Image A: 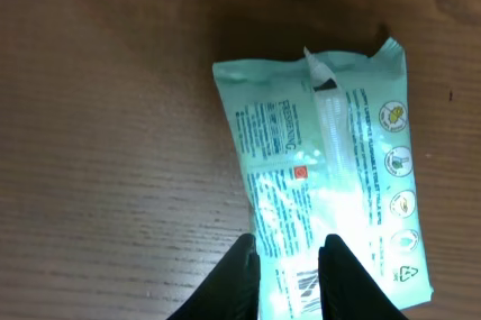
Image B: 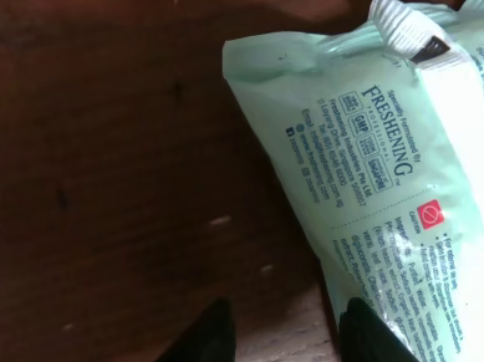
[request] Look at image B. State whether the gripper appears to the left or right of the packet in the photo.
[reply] left
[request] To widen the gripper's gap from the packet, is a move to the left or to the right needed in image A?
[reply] left
